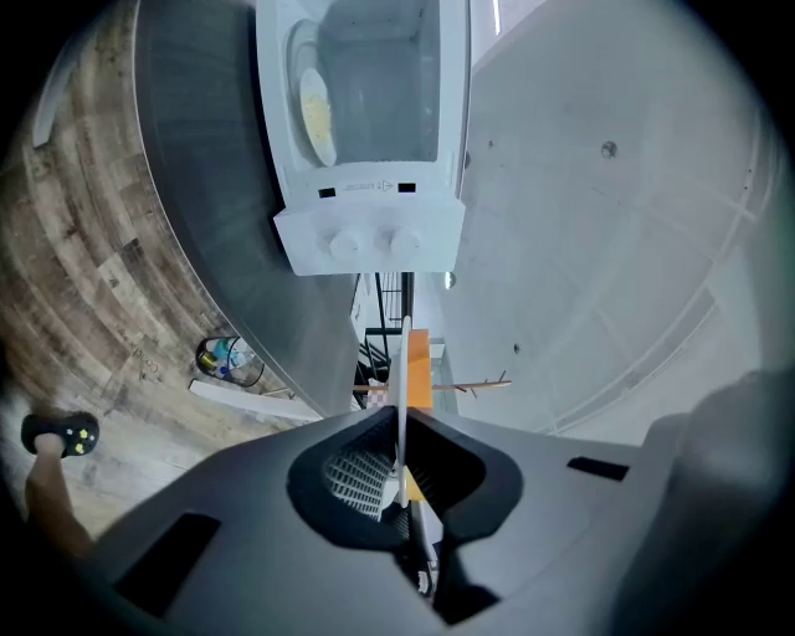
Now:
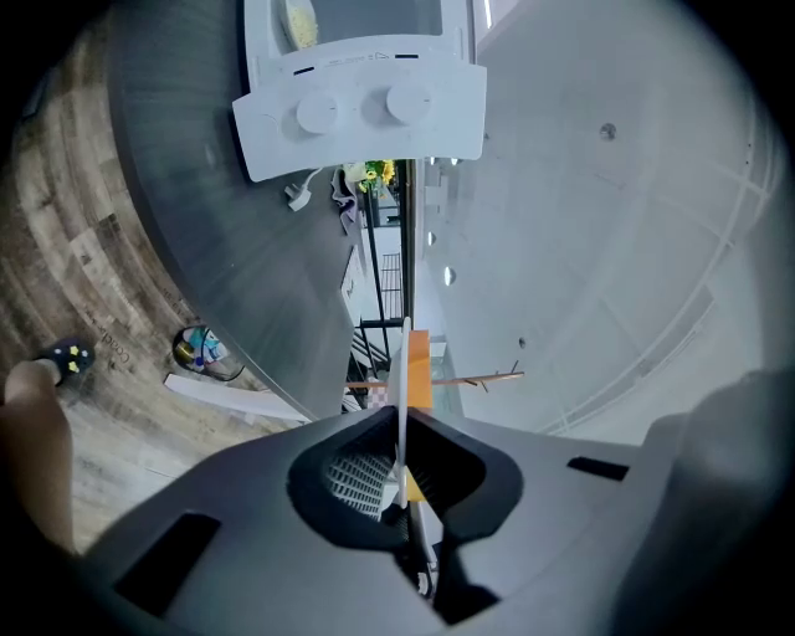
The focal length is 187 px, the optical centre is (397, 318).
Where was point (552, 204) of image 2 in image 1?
[551, 216]
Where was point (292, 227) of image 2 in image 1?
[317, 285]
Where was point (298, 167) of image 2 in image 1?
[329, 271]
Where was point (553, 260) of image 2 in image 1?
[549, 270]
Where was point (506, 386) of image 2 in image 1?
[495, 393]
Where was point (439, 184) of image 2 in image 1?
hidden
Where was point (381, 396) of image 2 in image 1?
[380, 397]
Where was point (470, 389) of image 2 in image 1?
[461, 394]
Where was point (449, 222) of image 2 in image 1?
hidden
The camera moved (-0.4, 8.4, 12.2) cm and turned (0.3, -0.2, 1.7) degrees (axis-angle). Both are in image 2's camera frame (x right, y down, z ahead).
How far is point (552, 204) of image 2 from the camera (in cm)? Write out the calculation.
Match in image 1: (551, 216)
Lens distortion: too large to triangulate
Estimated depth ~ 217.9 cm
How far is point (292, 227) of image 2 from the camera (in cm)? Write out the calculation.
Match in image 1: (317, 285)
Lens distortion: too large to triangulate
Estimated depth ~ 26.7 cm
